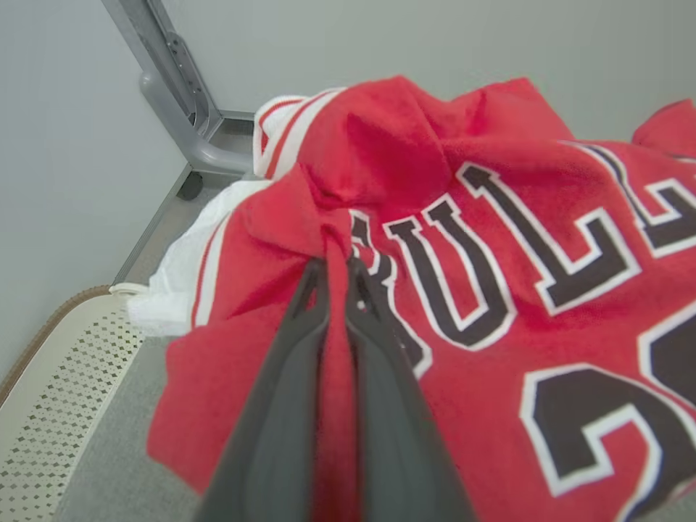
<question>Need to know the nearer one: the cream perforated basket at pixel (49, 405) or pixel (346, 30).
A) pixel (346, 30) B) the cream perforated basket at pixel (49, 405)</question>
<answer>B)</answer>
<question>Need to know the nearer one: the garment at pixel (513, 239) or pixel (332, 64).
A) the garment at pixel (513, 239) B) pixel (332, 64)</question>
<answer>A)</answer>
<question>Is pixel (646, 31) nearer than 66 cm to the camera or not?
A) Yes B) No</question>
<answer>A)</answer>
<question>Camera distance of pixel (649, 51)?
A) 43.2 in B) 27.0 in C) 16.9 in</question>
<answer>C)</answer>
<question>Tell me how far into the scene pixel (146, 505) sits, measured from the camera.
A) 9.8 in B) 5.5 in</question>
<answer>B)</answer>
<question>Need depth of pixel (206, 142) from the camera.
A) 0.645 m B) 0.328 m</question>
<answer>A)</answer>
